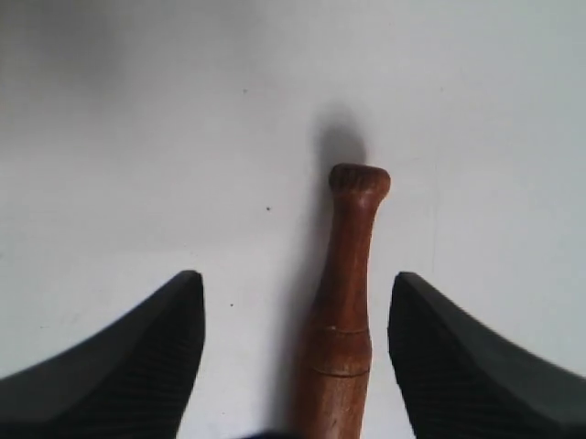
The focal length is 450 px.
How much farther the spot at pixel 569,361 is than the shaft at 344,310 from the camera: 6.3 centimeters.
Relative to the spot at pixel 86,240, the spot at pixel 380,371 is further back by 3.7 centimeters.
The scene depth at the spot at pixel 545,134 is 21.8 centimeters.
